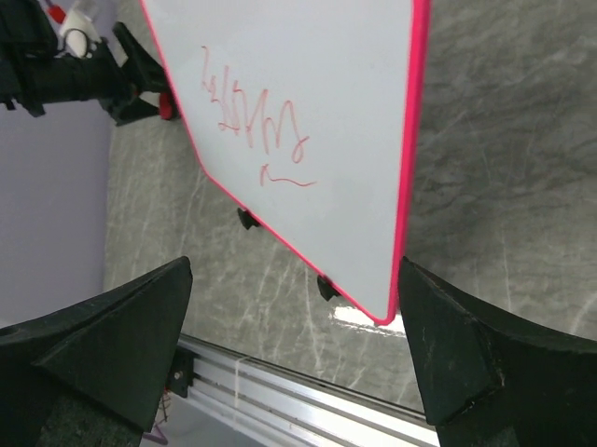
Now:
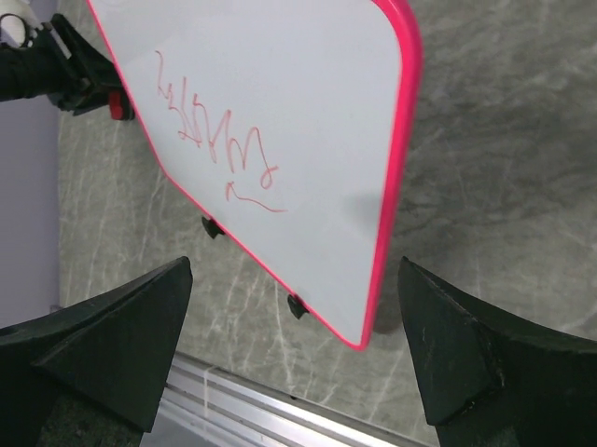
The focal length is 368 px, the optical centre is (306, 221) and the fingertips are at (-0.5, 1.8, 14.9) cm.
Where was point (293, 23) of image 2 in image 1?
out of view
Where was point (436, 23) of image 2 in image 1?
[457, 15]
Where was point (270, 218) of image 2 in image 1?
[301, 194]
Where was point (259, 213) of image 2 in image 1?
[291, 191]
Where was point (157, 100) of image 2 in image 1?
[200, 95]
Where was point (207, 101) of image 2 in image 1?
[246, 85]
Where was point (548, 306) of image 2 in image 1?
[577, 275]
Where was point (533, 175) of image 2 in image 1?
[556, 147]
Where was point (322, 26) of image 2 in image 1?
out of view
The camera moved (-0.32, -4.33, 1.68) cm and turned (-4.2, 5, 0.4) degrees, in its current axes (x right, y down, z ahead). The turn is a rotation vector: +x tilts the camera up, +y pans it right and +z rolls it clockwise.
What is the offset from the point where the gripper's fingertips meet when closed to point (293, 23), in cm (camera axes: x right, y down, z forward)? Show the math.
In image 1: out of view, so can't triangulate
Depth ≈ 15.0 cm
Right of the camera = (x − centre x) × depth / focal length = (293 − 306) × 15.0 / 368 = -0.5 cm
Down from the camera = (y − centre y) × depth / focal length = (23 − 221) × 15.0 / 368 = -8.1 cm
Offset = (right, down, depth) − fingertips = (-0.5, -8.1, 15.0) − (-0.5, 1.8, 14.9) = (0.0, -9.9, 0.1) cm
Would closing now pinch that exact spot? no
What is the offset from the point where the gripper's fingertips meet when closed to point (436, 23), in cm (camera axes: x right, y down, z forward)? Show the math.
In image 1: (457, 15)
Lens distortion: small
With the camera's turn undone = (457, 15) rotated by (4.2, -5, -0.4) degrees = (425, -16)
Shift in y = -16 − 23 = -39 px
Pixels from centre = -16 − 221 = -237 px
Depth = (focal length × move down − pixels from centre × move ahead) / shift = (368 × (-4.33) − (-237) × 1.68) / (-39) = (-1593.44 − (-398.16)) / (-39) = -1195.28 / (-39) = 30.6 cm
Right of the camera ≈ 10.9 cm
Down from the camera ≈ -16.8 cm
Offset = (right, down, depth) − fingertips = (10.9, -16.8, 30.6) − (-0.5, 1.8, 14.9) = (11.4, -18.6, 15.7) cm
Would closing now pinch that exact spot? no
